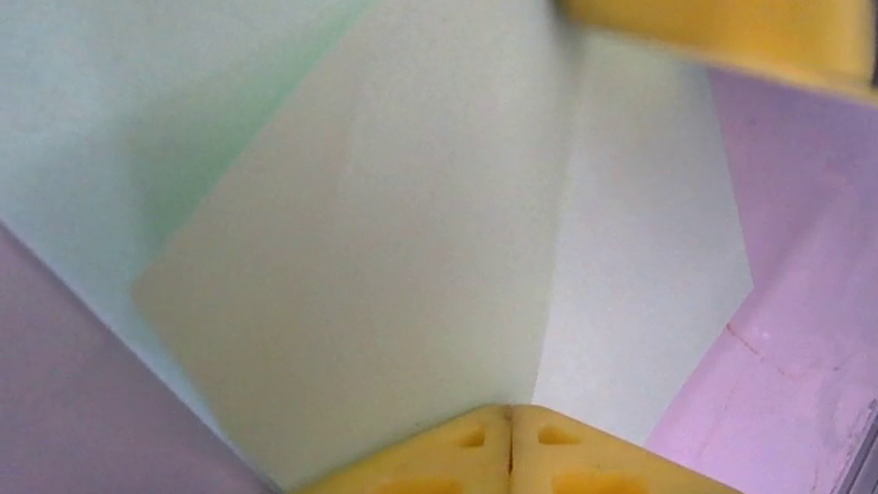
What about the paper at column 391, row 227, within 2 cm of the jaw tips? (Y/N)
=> N
